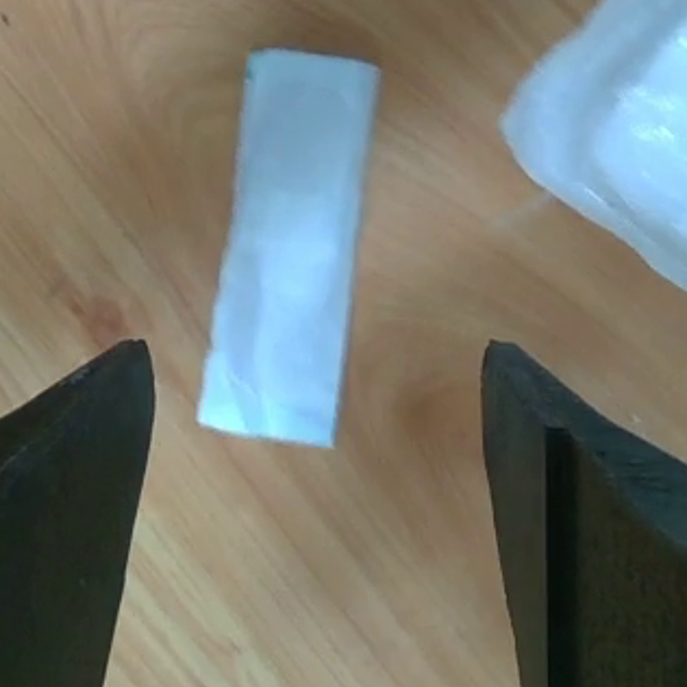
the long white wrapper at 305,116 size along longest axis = 3.5 in.
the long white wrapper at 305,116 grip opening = 1.2 in.
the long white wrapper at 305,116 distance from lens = 8.3 in.
